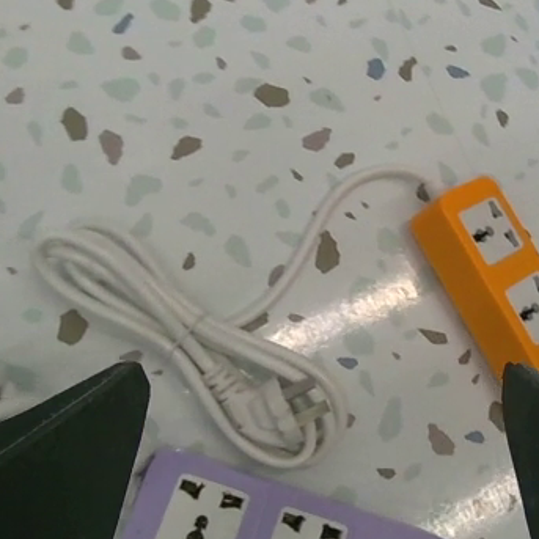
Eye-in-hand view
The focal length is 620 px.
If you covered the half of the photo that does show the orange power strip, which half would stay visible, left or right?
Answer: left
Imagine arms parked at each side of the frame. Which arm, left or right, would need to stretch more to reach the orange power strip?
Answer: left
